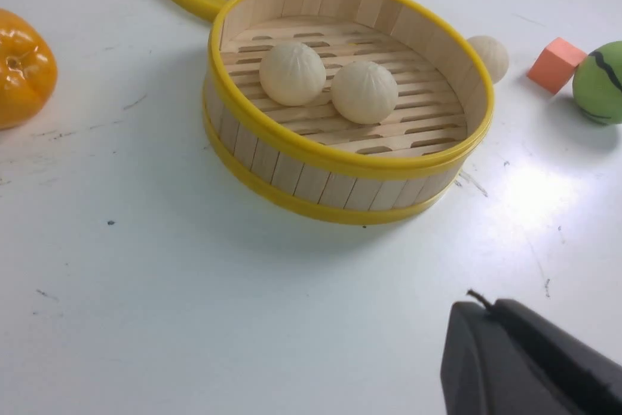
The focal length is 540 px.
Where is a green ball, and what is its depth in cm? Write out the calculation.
Position in the image: (613, 84)
Edge pixels: (613, 42), (613, 123)
Apparent span = 123 - 42 = 81 px
Real span ≈ 7.3 cm
Distance from the camera = focal length × real span / apparent span = 540 × 7.3 / 81 = 48.7 cm
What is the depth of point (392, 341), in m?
0.346
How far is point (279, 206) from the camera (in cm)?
39.3
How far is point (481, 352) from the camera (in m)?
0.094
